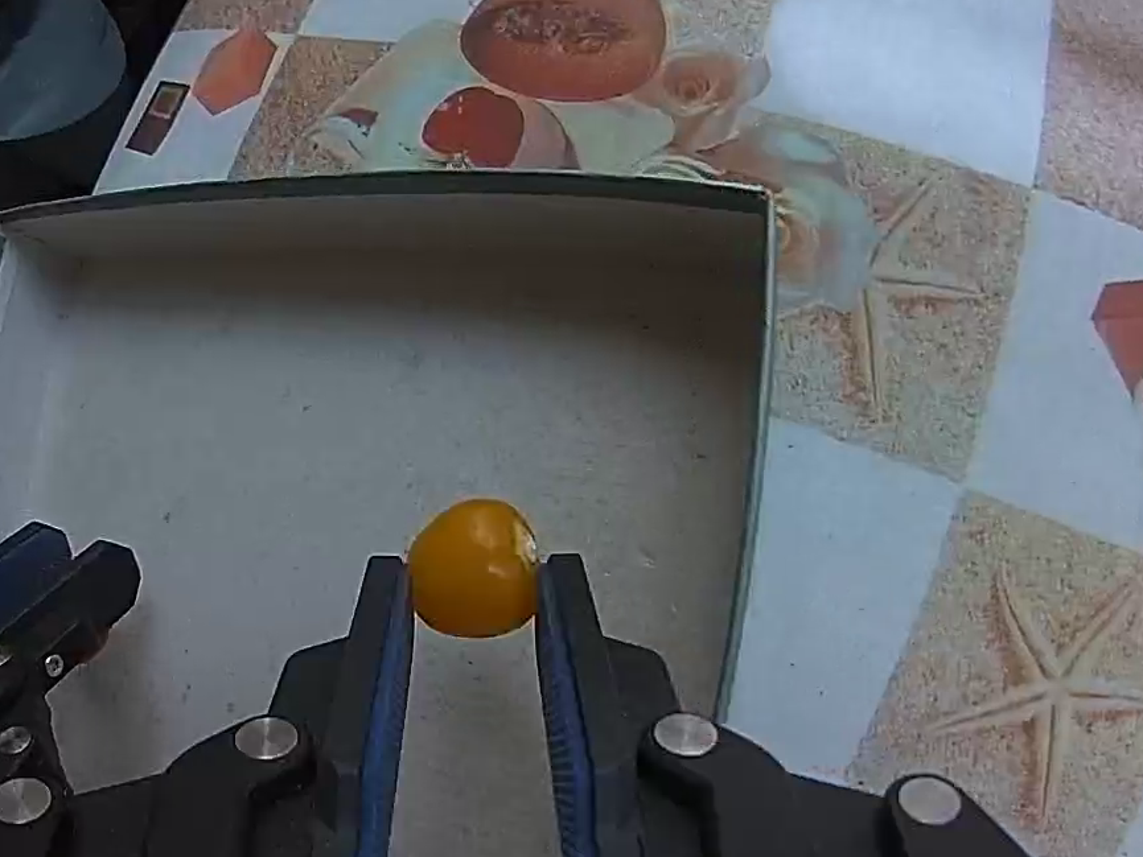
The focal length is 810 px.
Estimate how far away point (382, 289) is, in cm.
18.5
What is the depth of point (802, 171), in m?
0.16
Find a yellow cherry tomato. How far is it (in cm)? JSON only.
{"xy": [471, 564], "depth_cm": 12.0}
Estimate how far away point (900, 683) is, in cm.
13.0
